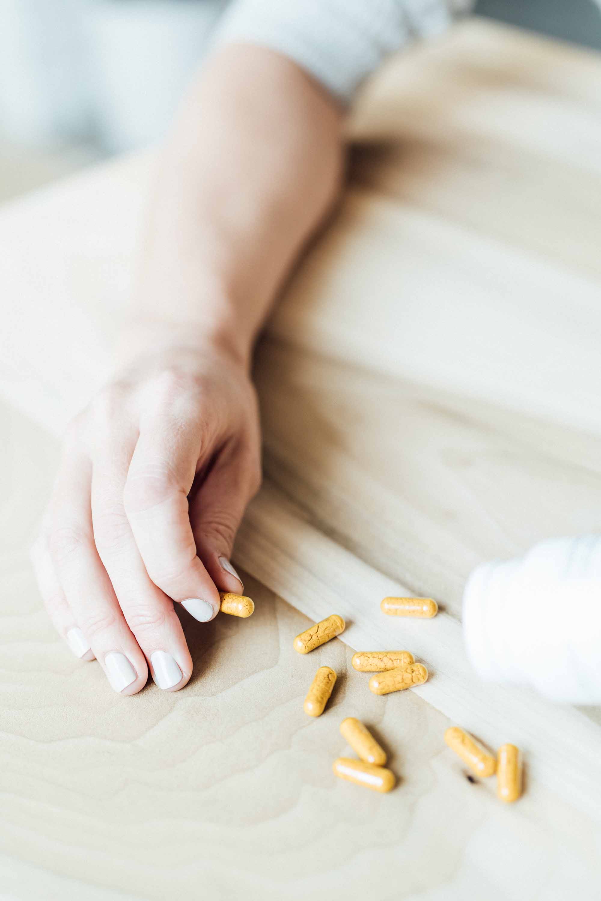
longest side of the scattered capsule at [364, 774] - 1.9cm.
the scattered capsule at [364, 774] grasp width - 0.7cm.
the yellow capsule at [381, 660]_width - 0.7cm.
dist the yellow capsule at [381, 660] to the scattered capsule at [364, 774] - 4.4cm.
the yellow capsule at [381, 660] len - 2.1cm.
